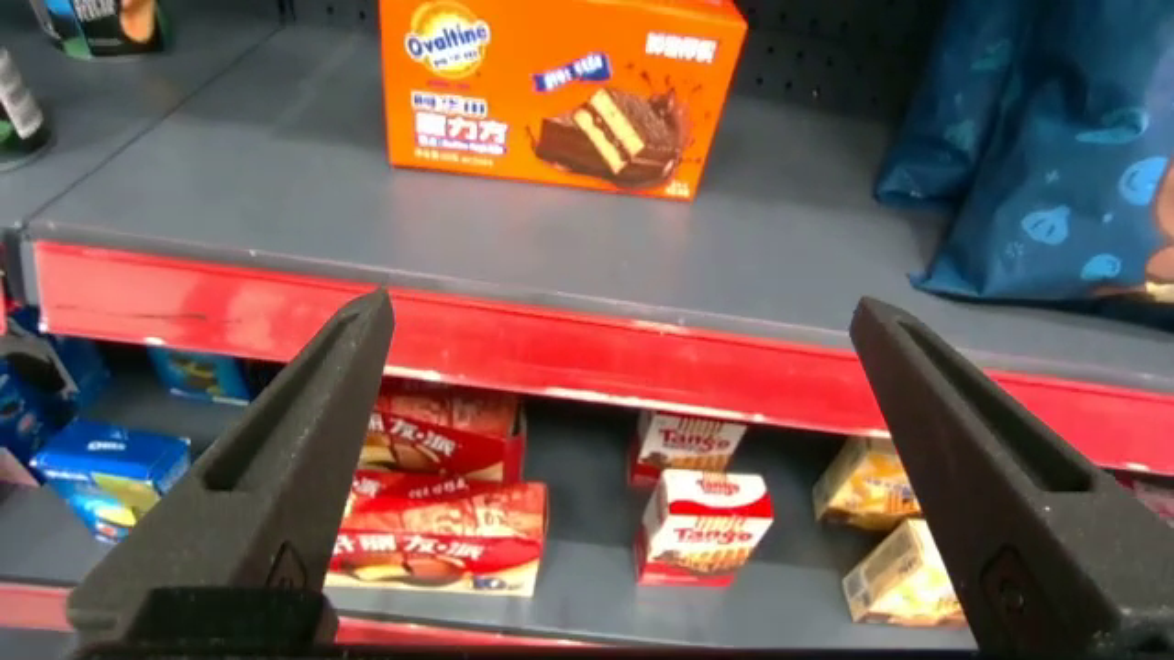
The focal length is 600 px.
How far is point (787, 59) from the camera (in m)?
0.47
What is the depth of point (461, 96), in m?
0.31
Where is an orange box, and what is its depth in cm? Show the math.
Position in the image: (560, 94)
Opposite edges: (384, 100), (725, 100)
Apparent span = 725 - 384 = 341 px
Physical span ≈ 17.7 cm
Depth = focal length · physical span / apparent span = 600 · 17.7 / 341 = 31.1 cm
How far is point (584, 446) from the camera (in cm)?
69.1
